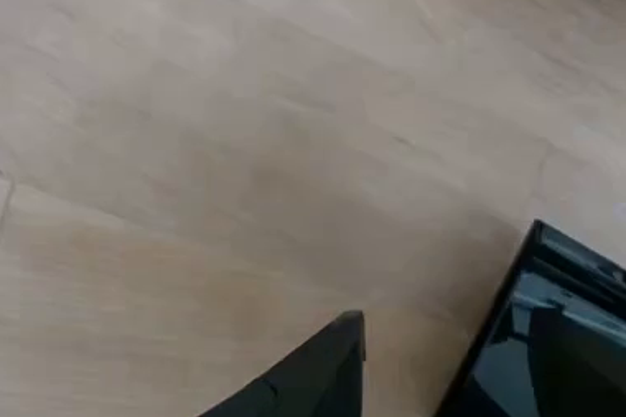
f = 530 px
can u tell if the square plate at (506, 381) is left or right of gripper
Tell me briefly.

Right, I think.

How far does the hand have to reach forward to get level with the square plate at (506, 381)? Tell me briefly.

Approximately 13 mm.

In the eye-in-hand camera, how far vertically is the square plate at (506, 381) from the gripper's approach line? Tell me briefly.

I'd say 22 mm down.

